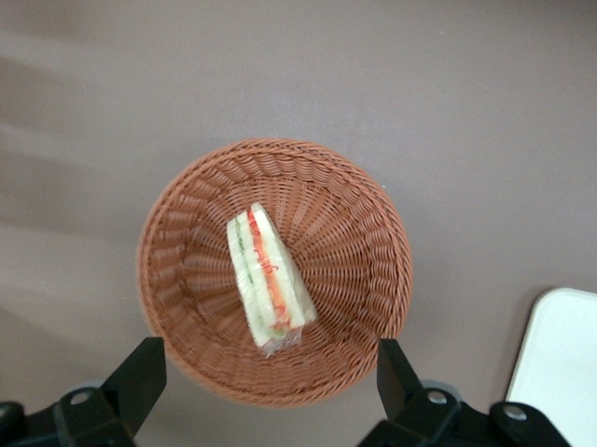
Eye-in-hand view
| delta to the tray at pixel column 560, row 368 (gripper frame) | right 0.332 metres, down 0.164 metres and forward 0.253 metres |
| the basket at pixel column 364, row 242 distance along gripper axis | 0.258 metres |
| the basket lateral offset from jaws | right 0.087 metres |
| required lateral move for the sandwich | left |
